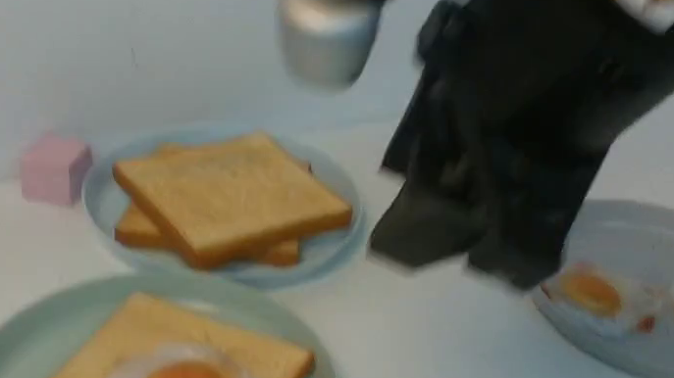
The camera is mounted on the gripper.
**Question:** Not the pixel distance, the real one: how far is the pale blue plate seen at (105, 205) from the pink block seen at (55, 166)?
**Answer:** around 4.1 centimetres

**Question:** Give me the range from the camera to the pale blue plate.
**Answer:** around 60.9 centimetres

**Question:** What distance is the pink block from the camera at?
**Answer:** around 59.6 centimetres

